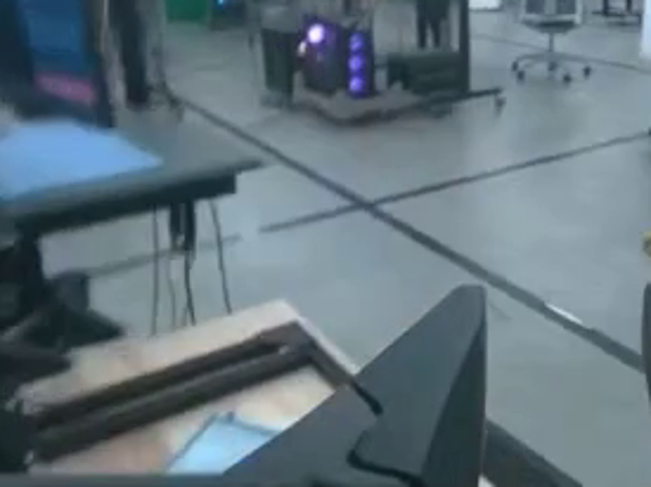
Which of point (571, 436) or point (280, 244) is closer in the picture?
point (571, 436)

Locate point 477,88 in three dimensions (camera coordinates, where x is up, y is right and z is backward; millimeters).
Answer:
(1032, 1005, -4975)

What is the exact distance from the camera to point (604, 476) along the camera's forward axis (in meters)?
1.922

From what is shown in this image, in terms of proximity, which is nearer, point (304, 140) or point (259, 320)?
point (259, 320)

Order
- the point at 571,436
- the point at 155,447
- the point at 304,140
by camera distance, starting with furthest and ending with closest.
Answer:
the point at 304,140
the point at 571,436
the point at 155,447

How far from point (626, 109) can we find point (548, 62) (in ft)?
3.322

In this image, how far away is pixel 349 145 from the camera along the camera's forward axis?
4394 mm

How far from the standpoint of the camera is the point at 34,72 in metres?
1.141

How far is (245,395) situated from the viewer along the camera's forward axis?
37.09 inches

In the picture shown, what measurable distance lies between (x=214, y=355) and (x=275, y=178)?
2988 millimetres

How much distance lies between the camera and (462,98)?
495.0 cm

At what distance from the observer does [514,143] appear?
4279 millimetres

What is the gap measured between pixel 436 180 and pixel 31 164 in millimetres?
2728

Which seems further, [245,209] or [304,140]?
[304,140]

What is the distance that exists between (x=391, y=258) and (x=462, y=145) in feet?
4.834

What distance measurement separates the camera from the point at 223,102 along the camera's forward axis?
205.72 inches

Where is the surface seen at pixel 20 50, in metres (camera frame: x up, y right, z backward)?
(0.271, -0.414, -1.151)

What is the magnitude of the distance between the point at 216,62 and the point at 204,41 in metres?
0.232

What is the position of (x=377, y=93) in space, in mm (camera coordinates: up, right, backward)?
(932, 328, -4735)

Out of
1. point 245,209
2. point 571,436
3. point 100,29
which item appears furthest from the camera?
point 245,209

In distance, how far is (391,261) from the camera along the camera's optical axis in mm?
3062

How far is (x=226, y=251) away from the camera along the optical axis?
3228mm

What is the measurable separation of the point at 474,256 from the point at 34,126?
1947 millimetres
